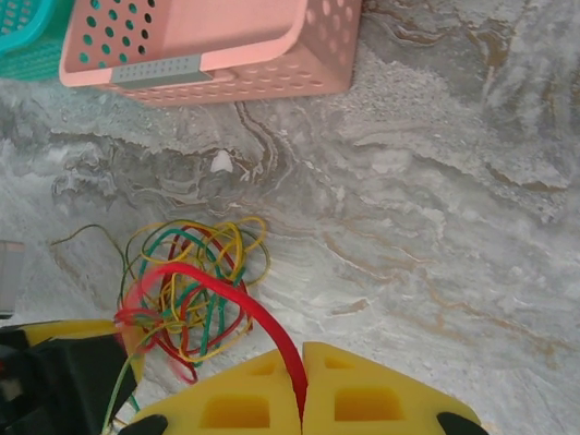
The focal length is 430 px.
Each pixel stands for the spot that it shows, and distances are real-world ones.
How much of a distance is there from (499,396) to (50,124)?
482mm

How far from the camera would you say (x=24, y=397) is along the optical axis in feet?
0.725

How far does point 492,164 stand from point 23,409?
0.907 ft

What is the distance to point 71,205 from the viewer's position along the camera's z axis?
1.373ft

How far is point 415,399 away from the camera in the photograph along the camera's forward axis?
2.65 inches

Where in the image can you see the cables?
[191, 287]

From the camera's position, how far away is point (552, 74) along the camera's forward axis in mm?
219

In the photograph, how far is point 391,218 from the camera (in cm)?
25.3

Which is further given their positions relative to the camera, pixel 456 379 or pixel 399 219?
pixel 399 219

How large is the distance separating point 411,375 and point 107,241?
0.923 feet

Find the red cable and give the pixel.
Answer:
(256, 314)

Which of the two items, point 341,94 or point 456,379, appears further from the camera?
point 341,94

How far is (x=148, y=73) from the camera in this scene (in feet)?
0.845

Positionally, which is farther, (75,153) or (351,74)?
(75,153)

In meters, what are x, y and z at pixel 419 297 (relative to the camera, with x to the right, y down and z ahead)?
(0.072, 0.044, 0.238)

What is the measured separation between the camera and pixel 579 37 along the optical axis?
215 mm

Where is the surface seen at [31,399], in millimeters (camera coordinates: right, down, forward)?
(-135, 95, 225)

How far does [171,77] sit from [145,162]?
13.8 centimetres

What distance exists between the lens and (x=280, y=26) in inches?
12.40
